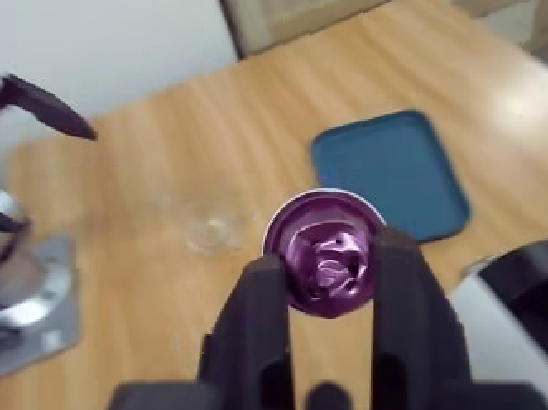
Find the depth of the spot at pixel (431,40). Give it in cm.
I'd say 83.4 cm.
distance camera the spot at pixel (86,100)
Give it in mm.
Looks like 943 mm.
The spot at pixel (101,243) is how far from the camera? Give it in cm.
67.6 cm, roughly.
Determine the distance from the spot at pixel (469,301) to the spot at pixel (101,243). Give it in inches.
Approximately 21.4 in.
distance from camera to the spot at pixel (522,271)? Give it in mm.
It's about 231 mm away.
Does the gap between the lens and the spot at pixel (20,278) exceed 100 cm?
Nope.
